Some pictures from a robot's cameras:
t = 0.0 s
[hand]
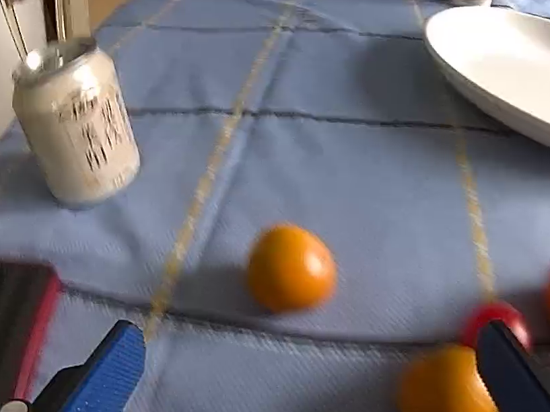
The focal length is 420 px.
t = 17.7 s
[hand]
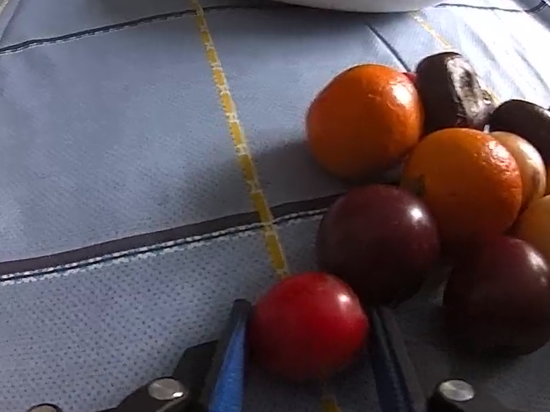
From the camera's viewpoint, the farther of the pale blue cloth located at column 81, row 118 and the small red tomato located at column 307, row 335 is the pale blue cloth.
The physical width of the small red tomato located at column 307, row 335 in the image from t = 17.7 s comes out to 3.2 centimetres.
